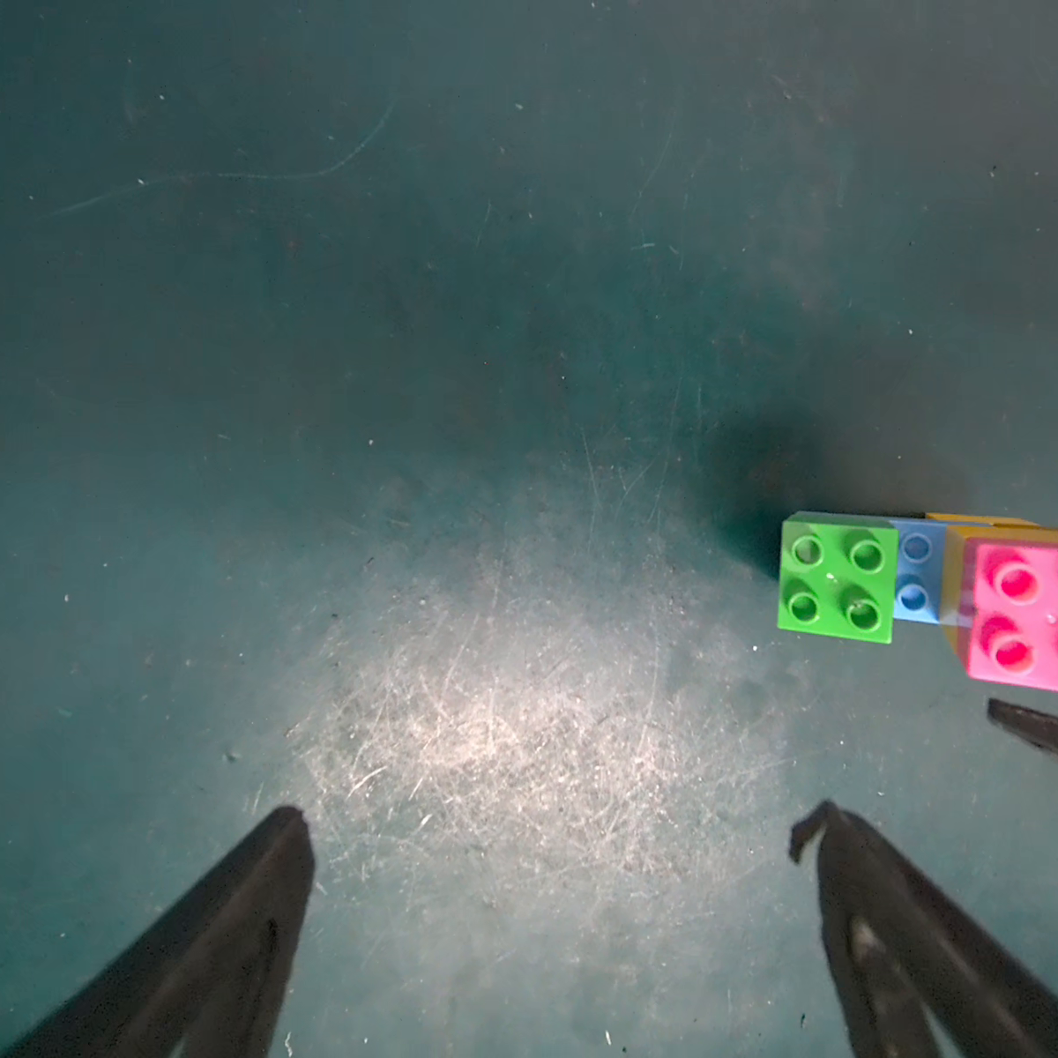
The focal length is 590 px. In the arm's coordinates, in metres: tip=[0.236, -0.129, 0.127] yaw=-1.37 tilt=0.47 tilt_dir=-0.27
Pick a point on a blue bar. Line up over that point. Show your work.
Blue bar: pixel (917, 573)
Spot straight below the gripper: (488, 650)
Offset right in the picture: about 0.126 m
Offset up in the picture: about 0.028 m
Picture right, in the arm's axes = (cos(yaw), sin(yaw)) = (cos(-1.37), sin(-1.37)) = (0.199, -0.980)
Picture up, in the arm's axes = (-sin(yaw), cos(yaw)) = (0.980, 0.199)
Move = offset right * picture right + offset up * picture up = 0.126 * (0.199, -0.980) + 0.028 * (0.980, 0.199) = (0.053, -0.118) m
New position = tip + move = (0.236, -0.129) + (0.053, -0.118) = (0.289, -0.247) m
Distance to move = sqrt(0.053^2 + (-0.118)^2) = 0.129 m
Lined up before the move (within 0.02 m)? 0.129 >= 0.02, so no
